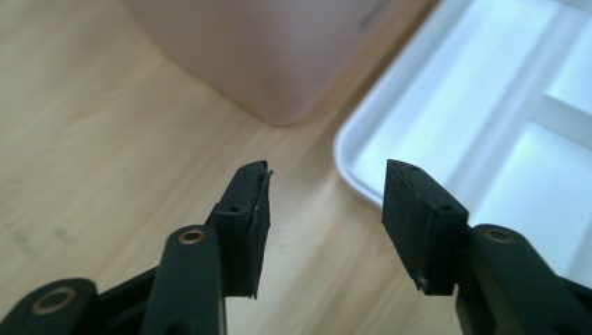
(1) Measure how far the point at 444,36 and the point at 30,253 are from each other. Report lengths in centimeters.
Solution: approx 32.1 cm
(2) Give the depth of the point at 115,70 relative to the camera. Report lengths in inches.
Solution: Looks like 9.5 in.
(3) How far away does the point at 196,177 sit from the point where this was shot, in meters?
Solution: It's about 0.201 m away.
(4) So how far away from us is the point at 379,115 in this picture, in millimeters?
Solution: Depth: 203 mm.
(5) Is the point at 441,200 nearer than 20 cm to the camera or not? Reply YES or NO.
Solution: YES
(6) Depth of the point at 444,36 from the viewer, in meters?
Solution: Approximately 0.220 m.
